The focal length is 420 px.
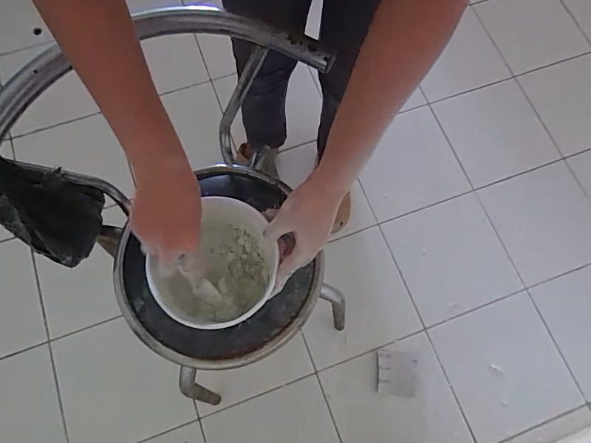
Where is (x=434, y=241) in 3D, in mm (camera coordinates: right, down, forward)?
(399, 56, 1210)

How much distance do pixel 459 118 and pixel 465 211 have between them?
0.370 meters

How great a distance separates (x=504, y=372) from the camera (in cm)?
111.2

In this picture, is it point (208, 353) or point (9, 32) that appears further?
point (9, 32)

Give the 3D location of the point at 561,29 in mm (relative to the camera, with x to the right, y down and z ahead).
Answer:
(944, -681, 1492)

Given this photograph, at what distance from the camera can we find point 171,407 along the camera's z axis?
1.058 m

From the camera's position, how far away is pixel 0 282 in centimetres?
127.5

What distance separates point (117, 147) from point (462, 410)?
3.740 feet

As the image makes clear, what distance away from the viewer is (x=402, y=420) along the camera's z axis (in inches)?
41.41

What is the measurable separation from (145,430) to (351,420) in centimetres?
50.9

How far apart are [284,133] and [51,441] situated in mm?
1150

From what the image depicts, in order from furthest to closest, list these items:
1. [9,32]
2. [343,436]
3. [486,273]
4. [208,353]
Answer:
[9,32] → [486,273] → [343,436] → [208,353]

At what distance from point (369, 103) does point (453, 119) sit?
113.0 centimetres

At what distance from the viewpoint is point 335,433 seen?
1.039 m

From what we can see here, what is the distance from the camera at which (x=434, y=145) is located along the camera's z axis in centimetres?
131.4

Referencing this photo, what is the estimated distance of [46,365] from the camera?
134.5cm

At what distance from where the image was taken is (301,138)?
1.176 m

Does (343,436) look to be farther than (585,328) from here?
No

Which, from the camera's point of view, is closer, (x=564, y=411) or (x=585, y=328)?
(x=564, y=411)

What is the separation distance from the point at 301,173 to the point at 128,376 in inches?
27.82

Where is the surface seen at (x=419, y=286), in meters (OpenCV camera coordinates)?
(0.343, 0.179, 1.165)

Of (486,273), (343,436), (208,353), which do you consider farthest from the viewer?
(486,273)

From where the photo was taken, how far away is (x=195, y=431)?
103.8 centimetres
